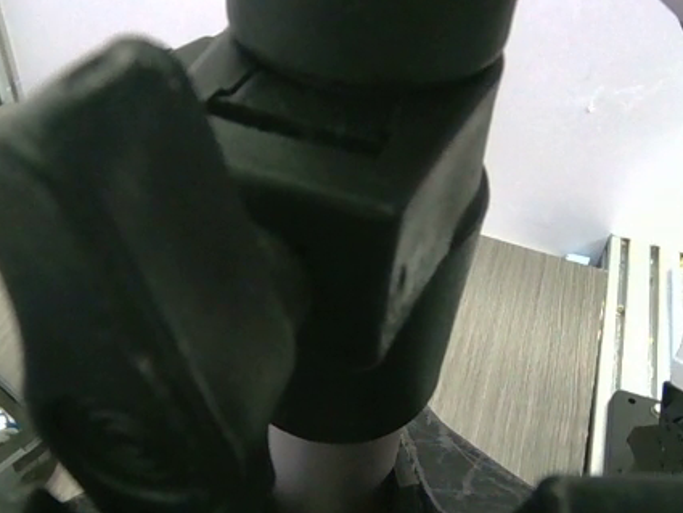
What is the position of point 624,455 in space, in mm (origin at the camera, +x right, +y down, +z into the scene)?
(212, 150, 516)

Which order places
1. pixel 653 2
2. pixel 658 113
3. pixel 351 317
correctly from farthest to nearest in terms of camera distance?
1. pixel 658 113
2. pixel 653 2
3. pixel 351 317

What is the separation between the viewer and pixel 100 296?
43 millimetres

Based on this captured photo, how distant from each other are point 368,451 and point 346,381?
0.01 meters

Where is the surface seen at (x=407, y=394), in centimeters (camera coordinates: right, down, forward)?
(0.8, 1.7, 8.3)

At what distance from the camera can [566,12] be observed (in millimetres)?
597

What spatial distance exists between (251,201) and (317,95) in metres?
0.01

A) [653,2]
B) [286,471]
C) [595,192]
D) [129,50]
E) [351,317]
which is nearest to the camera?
[129,50]

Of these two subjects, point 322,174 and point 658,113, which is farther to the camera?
point 658,113

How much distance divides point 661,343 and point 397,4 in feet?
2.07

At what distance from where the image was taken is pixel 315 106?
62mm

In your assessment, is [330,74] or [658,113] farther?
[658,113]

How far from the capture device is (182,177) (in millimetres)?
46

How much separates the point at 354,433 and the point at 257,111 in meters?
0.04

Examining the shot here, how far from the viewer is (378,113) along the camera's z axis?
6.2 cm

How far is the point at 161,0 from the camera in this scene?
0.71m

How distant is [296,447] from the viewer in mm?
83

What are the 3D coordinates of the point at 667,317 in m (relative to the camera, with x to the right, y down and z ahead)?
(0.300, 0.057, 0.639)

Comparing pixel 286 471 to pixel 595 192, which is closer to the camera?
pixel 286 471

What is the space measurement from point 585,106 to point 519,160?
0.261 feet

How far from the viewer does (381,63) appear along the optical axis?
6.2 cm

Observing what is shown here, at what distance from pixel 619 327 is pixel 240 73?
2.059ft

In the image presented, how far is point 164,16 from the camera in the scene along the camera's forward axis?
72.2 cm
